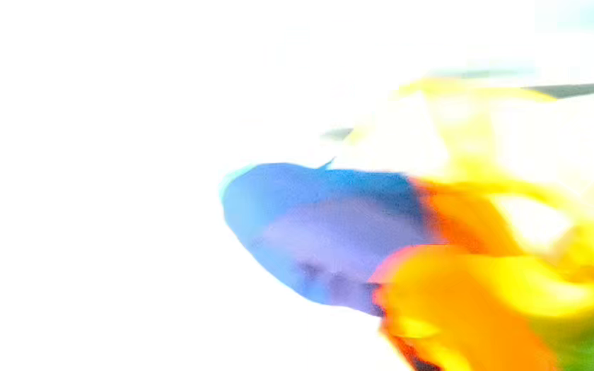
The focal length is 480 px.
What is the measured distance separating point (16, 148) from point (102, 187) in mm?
128

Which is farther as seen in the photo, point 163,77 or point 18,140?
point 18,140

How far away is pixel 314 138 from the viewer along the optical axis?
504mm

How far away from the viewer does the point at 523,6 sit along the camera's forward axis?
366mm

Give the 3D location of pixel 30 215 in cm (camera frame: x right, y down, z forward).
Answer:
(-26.4, 3.2, 50.9)

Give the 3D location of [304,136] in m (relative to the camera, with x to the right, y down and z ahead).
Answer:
(0.011, -0.044, 0.508)

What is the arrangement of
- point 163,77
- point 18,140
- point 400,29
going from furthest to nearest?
point 18,140 > point 163,77 > point 400,29

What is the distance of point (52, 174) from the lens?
536 millimetres

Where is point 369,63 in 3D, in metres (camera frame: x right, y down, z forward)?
(0.066, -0.097, 0.430)

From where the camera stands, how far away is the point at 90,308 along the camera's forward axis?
0.434 meters

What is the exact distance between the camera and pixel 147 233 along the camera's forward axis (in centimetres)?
47.1

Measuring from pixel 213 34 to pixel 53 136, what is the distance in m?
0.243

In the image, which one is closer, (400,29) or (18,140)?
(400,29)

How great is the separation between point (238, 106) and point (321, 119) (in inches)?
3.28

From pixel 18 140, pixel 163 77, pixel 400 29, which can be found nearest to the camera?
pixel 400 29

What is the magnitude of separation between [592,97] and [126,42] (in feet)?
1.354

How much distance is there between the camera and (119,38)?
462mm

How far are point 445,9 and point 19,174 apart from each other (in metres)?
0.456

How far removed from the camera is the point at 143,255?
456 millimetres

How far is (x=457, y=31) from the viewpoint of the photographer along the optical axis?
1.282ft

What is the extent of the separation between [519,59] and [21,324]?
481 mm

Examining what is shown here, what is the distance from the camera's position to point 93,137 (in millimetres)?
557
